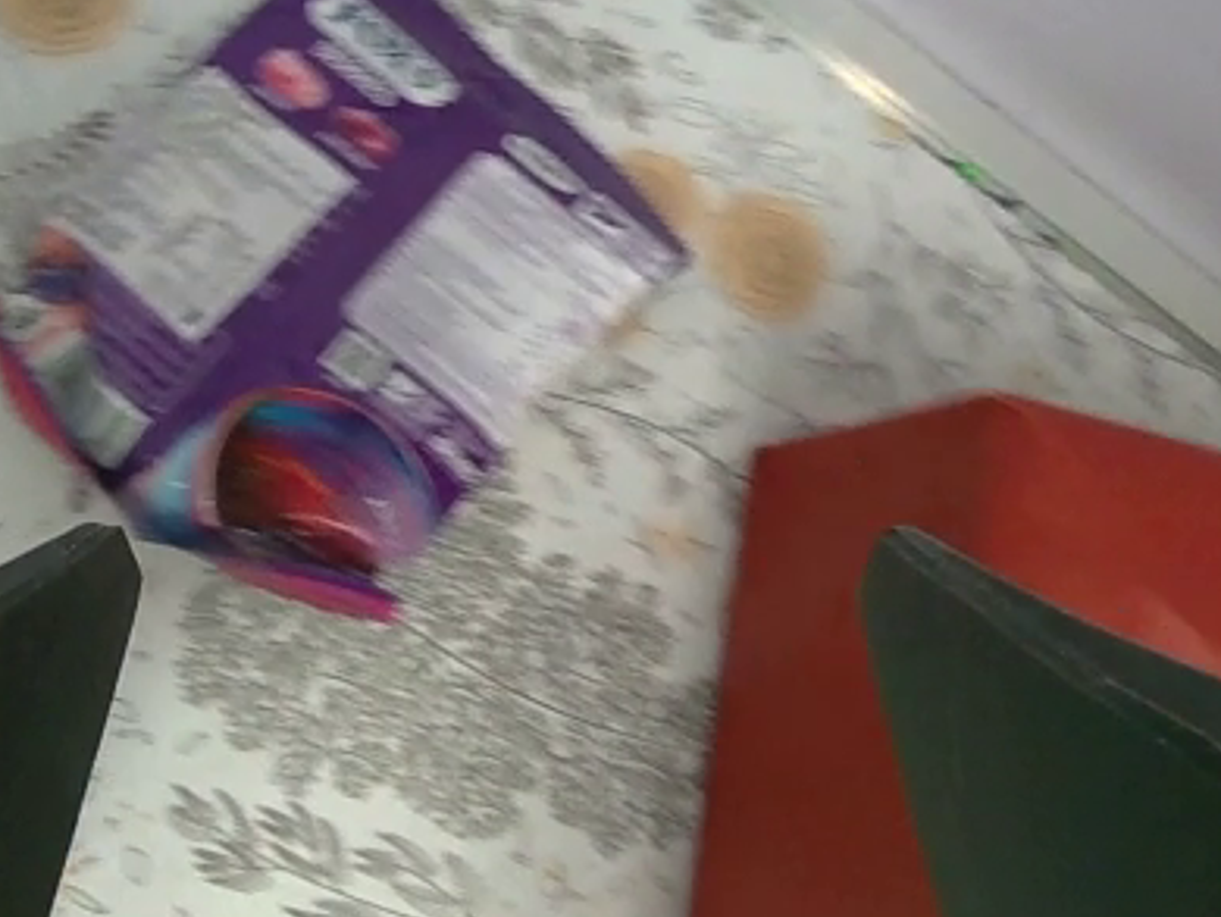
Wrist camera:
### Give me the depth of the bag. Measure in cm. Answer in JSON.
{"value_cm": 9.5}

### Would you mind estimating how wide the purple packet is (cm)? Answer in JSON.
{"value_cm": 15.3}

